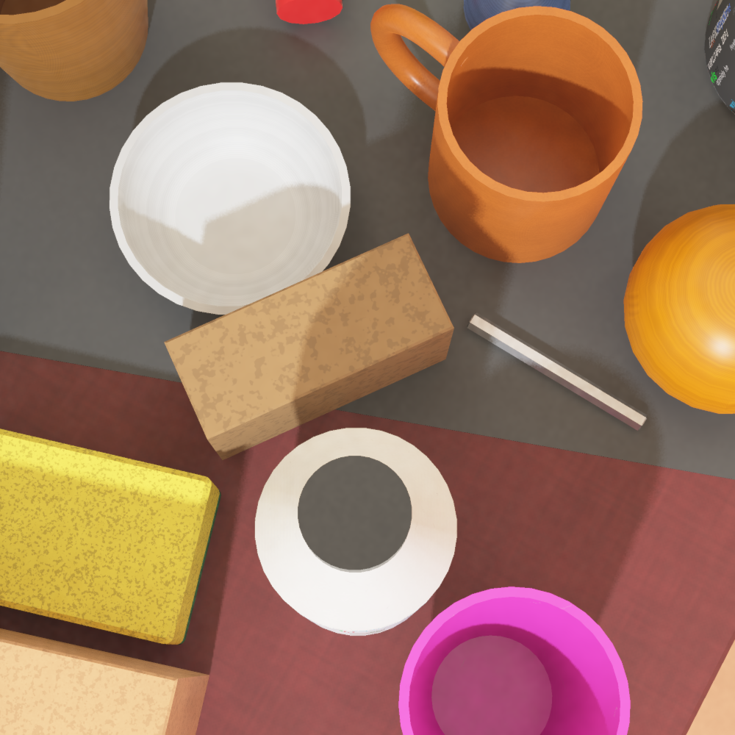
**Question:** What's the camera depth reading for the bowl @ (228, 196)? Measure in millimetres. Reply in plain English.
**Answer:** Maybe 592 mm.

**Question:** How far is the box @ (312, 347) located from the bowl @ (228, 196)? Measure in millimetres. Reply in plain English.
**Answer:** My estimate is 93 mm.

**Question:** the depth at pixel (28, 616)? Measure in millimetres. Reply in plain English.
**Answer:** Estimated at 568 mm.

**Question:** What is the depth value of the box @ (312, 347)? Measure in millimetres. Reply in plain English.
**Answer:** The box @ (312, 347) sits about 527 mm away.

**Question:** The mug @ (519, 123) — depth? Measure in millimetres. Reply in plain English.
**Answer:** Somewhere near 597 mm.

**Question:** Depth reading at pixel (561, 462)? Measure in millimetres. Reply in plain English.
**Answer:** The depth is 578 mm.

**Question:** what depth is pixel (437, 578) at
Measure in millimetres. Reply in plain English.
**Answer:** Around 455 mm.

